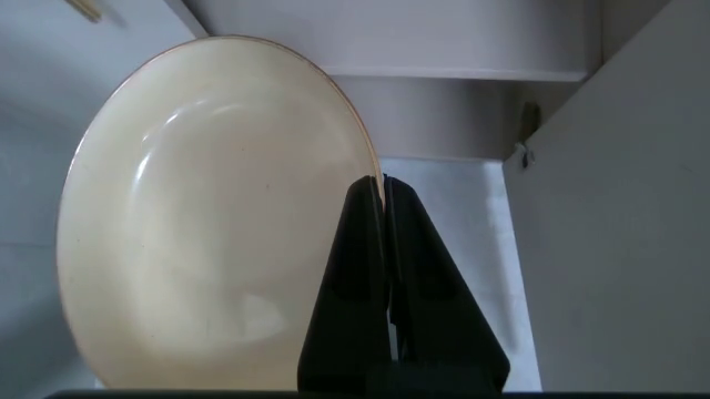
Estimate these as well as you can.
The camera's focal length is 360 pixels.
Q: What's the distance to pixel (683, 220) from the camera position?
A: Maybe 30.9 centimetres.
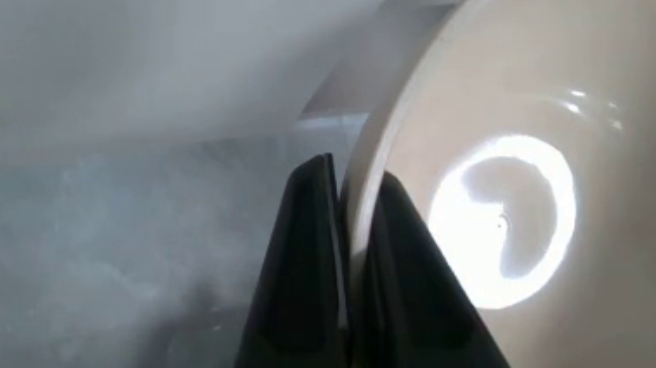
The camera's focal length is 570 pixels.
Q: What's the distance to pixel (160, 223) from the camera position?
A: Maybe 79.3 centimetres.
